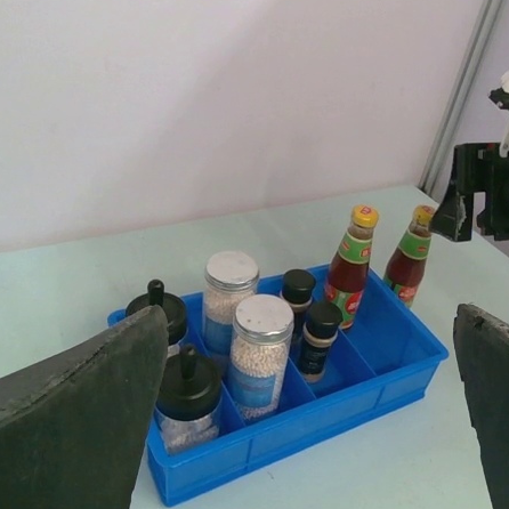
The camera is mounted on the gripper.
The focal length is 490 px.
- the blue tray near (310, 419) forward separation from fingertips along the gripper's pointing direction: 4.4 in
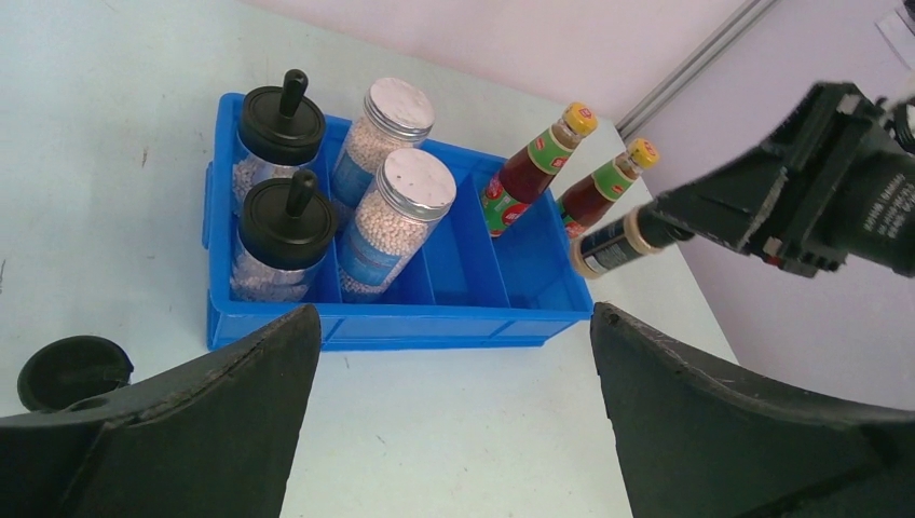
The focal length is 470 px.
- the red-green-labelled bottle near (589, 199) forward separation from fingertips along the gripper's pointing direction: 11.9 in
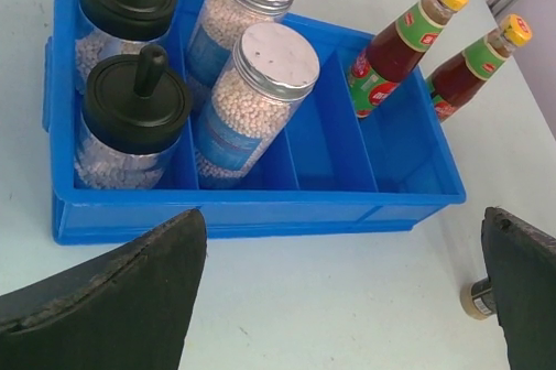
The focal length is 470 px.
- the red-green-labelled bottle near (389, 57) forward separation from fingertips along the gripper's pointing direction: 11.5 in
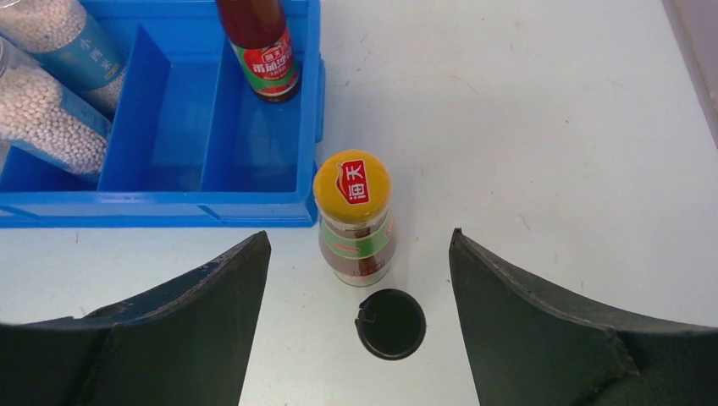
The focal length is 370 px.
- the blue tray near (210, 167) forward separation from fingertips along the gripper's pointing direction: 5.2 in
